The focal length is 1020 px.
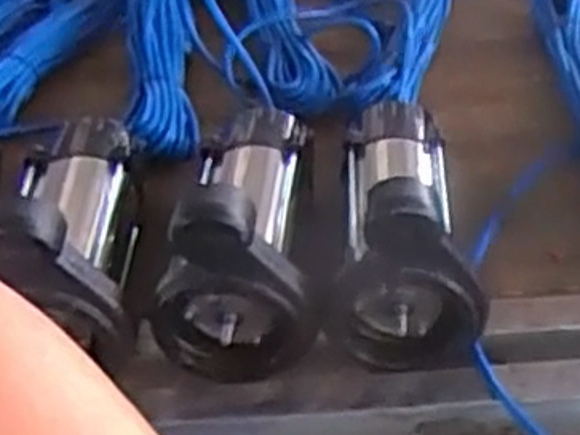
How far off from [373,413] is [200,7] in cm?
49.2

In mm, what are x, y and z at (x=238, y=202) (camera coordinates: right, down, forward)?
(-34, -11, 712)

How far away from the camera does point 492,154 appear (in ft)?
3.210

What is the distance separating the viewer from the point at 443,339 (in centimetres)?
77.7

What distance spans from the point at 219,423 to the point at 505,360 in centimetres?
21.9

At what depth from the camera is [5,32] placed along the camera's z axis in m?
1.152

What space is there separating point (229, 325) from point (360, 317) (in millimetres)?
98

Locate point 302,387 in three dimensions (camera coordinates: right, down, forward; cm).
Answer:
(1.1, 12.6, 77.5)

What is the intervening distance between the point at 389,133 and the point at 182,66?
31.2cm

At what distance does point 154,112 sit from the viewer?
990 millimetres

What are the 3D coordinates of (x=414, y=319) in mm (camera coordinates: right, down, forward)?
(96, 77, 781)

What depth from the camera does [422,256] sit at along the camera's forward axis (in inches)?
28.09

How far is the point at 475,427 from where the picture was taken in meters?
0.766

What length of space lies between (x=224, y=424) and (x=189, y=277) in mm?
118

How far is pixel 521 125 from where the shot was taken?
97.6cm

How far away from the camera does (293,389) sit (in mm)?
775

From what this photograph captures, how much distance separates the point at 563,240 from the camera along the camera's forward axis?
2.817ft
